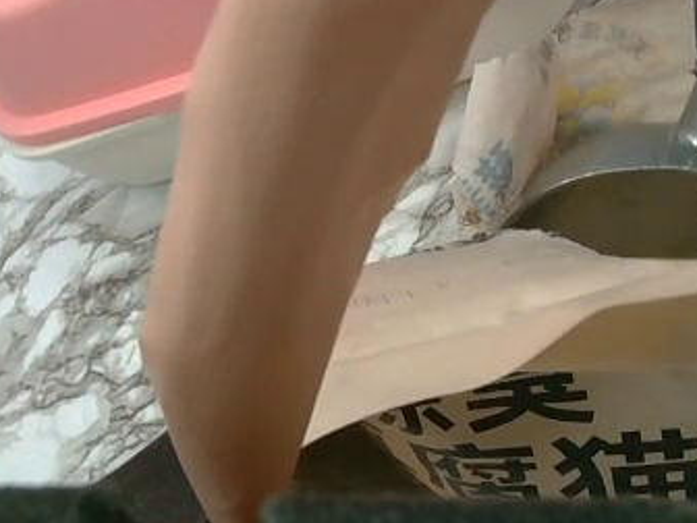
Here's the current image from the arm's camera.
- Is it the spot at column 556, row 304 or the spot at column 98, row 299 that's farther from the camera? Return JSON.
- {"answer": "spot at column 98, row 299"}
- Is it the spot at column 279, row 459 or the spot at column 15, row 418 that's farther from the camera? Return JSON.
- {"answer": "spot at column 15, row 418"}
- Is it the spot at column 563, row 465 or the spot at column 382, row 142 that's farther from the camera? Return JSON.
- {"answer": "spot at column 563, row 465"}
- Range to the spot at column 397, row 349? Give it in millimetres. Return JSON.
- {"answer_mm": 121}
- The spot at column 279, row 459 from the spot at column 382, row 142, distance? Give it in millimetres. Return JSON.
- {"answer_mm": 37}
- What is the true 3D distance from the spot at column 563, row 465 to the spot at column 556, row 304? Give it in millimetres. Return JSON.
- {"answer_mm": 51}
